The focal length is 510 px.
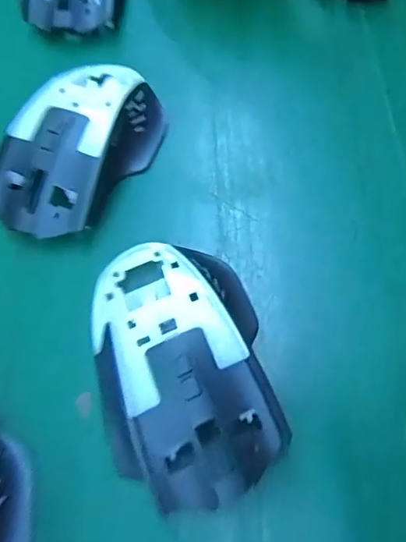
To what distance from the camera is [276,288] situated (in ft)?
0.846

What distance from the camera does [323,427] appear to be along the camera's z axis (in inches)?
9.09

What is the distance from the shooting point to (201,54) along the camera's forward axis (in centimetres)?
31.7

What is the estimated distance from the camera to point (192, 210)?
0.276 m

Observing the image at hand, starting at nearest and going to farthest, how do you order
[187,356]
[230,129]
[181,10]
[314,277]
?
[187,356]
[314,277]
[230,129]
[181,10]

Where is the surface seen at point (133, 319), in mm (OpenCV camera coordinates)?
(-29, 19, 229)

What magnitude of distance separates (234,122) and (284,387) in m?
0.151

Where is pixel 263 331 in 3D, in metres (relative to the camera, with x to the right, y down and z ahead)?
(0.029, 0.027, 0.249)

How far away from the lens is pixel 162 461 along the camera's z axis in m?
0.219

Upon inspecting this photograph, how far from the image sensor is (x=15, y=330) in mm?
437

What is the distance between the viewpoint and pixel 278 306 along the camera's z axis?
0.254 metres

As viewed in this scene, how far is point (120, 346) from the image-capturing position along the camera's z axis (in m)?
0.225

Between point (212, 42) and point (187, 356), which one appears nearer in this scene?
point (187, 356)

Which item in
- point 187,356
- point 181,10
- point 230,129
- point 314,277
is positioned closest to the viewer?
point 187,356

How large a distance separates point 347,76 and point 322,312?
153 millimetres

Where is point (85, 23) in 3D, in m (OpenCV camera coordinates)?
(-0.075, -0.157, 0.310)

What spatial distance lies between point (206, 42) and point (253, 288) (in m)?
0.172

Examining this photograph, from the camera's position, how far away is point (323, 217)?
0.267m

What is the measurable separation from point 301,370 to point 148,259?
8.9cm

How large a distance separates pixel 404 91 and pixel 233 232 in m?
0.140

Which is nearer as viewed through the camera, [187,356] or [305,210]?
[187,356]

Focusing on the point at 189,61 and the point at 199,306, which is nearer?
the point at 199,306

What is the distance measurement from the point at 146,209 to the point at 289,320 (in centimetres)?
9.6
